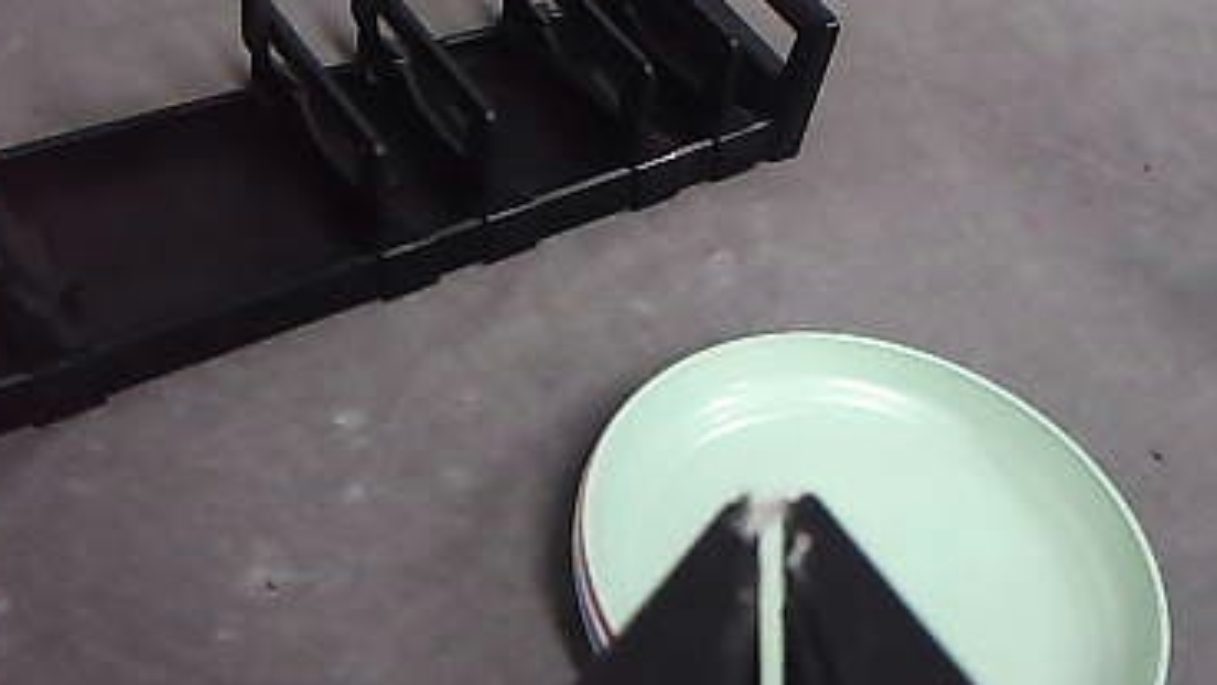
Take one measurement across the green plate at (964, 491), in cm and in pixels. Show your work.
Physical span ≈ 20.7 cm
Opposite edges: (597, 450), (1165, 616)
Apparent span = √((1165 - 597)² + (616 - 450)²) = 592 px
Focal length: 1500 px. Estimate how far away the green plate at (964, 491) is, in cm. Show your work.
Depth = focal length × physical span / apparent span = 1500 × 20.7 / 592 = 52.4 cm
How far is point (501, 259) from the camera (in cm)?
61.2
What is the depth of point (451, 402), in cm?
55.6
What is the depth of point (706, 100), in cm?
67.4
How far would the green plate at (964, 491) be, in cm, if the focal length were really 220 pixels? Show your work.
Depth = focal length × physical span / apparent span = 220 × 20.7 / 592 = 7.7 cm
